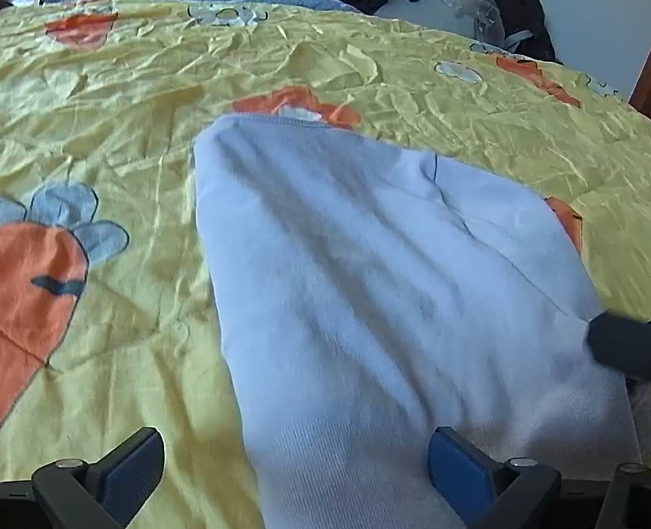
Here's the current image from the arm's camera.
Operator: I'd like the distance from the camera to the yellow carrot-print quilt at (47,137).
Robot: About 292 millimetres
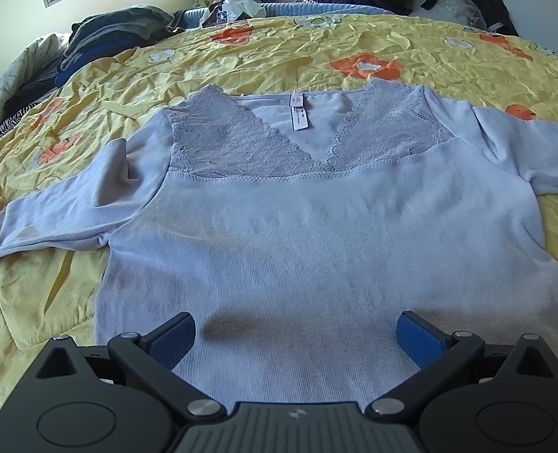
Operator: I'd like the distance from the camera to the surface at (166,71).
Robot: About 444 millimetres
